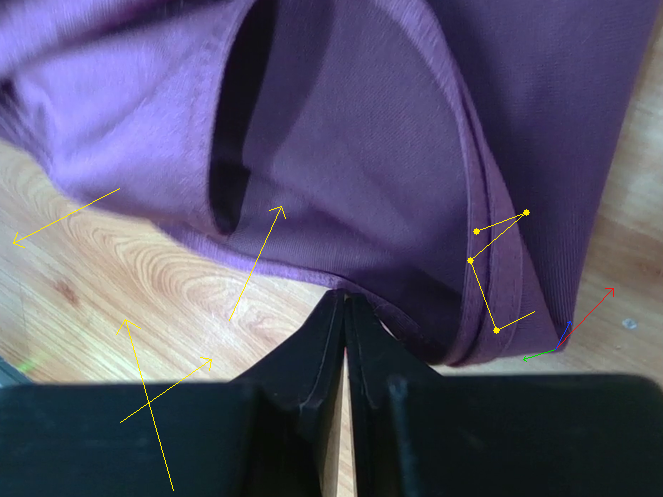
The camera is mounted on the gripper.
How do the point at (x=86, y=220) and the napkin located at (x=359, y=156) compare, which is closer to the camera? The napkin located at (x=359, y=156)
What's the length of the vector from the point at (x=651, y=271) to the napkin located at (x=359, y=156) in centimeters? About 7.9 cm
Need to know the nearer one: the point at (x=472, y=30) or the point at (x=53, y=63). The point at (x=472, y=30)
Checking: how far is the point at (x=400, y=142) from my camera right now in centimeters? About 12.2 cm
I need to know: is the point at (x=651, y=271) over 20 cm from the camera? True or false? False
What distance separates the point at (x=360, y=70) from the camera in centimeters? About 11.9 cm
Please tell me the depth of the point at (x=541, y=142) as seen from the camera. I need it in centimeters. About 10.5 cm
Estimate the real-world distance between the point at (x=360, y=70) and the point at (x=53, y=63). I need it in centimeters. About 12.4 cm
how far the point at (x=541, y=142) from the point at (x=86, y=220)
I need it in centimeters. About 18.9 cm
